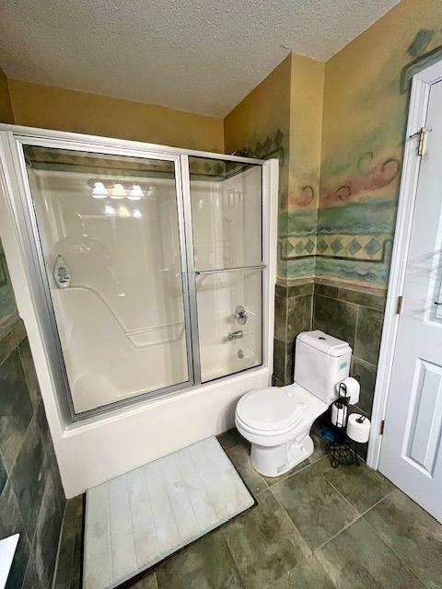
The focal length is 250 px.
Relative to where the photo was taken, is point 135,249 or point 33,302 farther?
point 135,249

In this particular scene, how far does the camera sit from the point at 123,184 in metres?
1.90

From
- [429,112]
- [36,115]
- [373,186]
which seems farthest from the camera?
[36,115]

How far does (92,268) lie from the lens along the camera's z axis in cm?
196

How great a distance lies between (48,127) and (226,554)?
259 centimetres

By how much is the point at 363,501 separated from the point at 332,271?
4.23 ft

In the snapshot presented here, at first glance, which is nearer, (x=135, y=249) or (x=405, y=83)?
(x=405, y=83)

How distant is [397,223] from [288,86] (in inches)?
39.4

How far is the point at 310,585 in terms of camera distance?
3.31 feet

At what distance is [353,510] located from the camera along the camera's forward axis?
1.28m

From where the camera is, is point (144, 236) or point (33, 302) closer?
point (33, 302)

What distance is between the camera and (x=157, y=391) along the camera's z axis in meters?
1.59

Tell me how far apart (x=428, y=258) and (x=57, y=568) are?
2136 millimetres

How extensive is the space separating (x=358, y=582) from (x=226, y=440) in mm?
913

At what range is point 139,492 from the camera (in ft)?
4.62

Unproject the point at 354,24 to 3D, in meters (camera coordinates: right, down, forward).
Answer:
(0.65, -1.32, 1.21)

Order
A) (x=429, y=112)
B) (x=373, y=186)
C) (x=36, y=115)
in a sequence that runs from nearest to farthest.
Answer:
(x=429, y=112), (x=373, y=186), (x=36, y=115)

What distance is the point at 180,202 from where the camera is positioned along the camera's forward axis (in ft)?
4.81

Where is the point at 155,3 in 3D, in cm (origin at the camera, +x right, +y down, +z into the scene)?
(-28, -125, 106)

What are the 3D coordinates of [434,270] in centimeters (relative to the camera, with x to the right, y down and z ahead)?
(95, -11, 111)

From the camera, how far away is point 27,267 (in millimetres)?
1145

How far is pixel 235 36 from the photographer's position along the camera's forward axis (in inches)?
49.6

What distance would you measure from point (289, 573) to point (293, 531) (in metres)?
0.17
